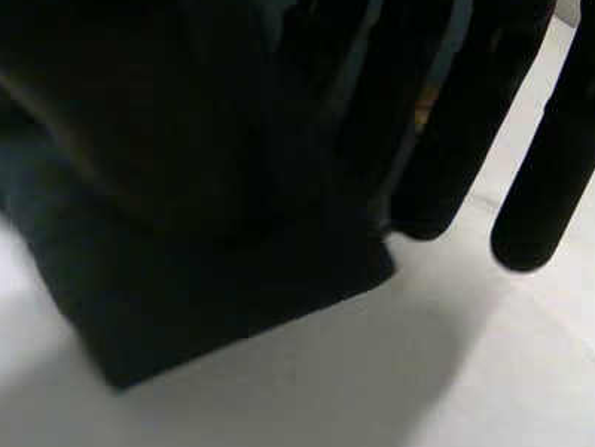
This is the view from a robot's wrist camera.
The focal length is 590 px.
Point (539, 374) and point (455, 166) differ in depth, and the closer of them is point (455, 166).
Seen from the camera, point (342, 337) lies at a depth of 159 millimeters.
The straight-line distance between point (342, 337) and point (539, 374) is 68 millimeters.
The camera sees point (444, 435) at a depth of 145 millimeters.
